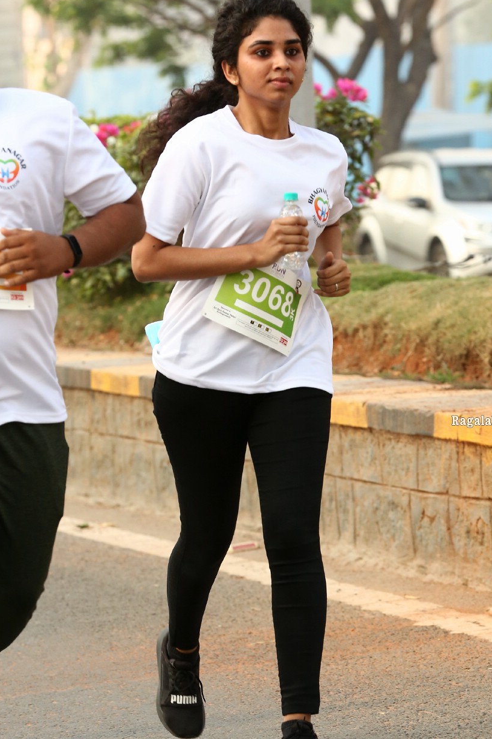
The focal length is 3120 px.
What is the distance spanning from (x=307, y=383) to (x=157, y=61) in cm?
4814

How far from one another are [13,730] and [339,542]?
4806 mm

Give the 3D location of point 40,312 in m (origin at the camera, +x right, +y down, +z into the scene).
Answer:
(-0.48, -0.13, 7.25)

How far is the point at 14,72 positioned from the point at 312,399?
55363mm

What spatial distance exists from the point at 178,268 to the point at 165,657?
1233 mm

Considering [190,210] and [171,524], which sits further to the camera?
[171,524]

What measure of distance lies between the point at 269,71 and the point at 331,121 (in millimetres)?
13063

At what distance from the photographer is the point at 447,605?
11.9 m

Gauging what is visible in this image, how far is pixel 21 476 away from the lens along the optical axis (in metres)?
7.22

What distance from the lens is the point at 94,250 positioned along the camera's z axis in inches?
291

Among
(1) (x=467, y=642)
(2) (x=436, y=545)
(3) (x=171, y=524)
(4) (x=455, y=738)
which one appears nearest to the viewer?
(4) (x=455, y=738)

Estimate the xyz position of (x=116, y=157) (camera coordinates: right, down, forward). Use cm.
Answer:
(-89, -145, 2141)

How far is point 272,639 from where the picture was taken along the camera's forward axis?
11.2m

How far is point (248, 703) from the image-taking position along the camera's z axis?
31.6 feet

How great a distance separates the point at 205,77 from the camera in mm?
9038

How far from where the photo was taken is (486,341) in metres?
14.4

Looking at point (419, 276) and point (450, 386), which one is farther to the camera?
point (419, 276)

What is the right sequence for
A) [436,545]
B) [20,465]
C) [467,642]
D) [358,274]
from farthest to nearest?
[358,274] > [436,545] > [467,642] > [20,465]

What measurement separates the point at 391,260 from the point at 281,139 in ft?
98.9

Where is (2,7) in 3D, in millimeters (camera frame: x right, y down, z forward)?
(-5107, -7574, 65372)

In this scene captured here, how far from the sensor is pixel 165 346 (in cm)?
836

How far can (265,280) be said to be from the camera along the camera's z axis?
26.4ft

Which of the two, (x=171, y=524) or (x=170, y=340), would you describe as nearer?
(x=170, y=340)
